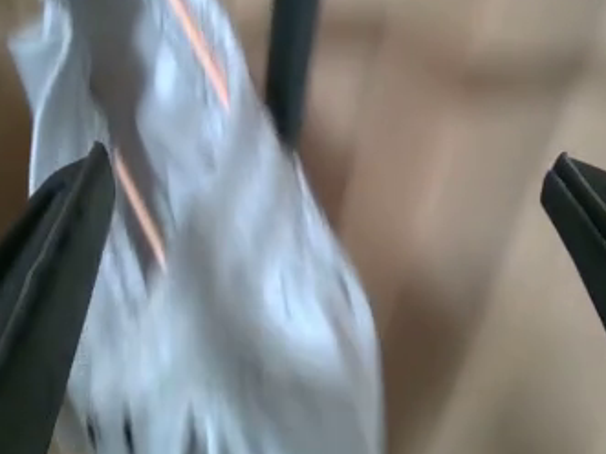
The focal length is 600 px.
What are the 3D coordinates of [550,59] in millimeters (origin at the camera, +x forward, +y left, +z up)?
(408, -170, 116)

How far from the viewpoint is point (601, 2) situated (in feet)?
1.24

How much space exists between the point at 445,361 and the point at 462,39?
38.4cm

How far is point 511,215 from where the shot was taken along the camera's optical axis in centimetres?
51.2

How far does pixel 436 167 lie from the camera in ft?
1.56

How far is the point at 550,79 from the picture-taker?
42.0 cm

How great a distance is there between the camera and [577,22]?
38.9cm

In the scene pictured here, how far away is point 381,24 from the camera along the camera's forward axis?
391 mm

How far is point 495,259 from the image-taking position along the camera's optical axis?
55.1cm

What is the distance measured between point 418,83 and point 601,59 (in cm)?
12.5

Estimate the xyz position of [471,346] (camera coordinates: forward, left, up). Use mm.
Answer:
(643, -179, -127)

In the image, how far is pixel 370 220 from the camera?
1.700 ft

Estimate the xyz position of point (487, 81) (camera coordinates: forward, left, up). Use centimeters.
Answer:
(42.2, -13.1, 10.3)

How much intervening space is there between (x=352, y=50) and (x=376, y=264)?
221 mm

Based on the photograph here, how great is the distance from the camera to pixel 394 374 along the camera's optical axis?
68.0 centimetres
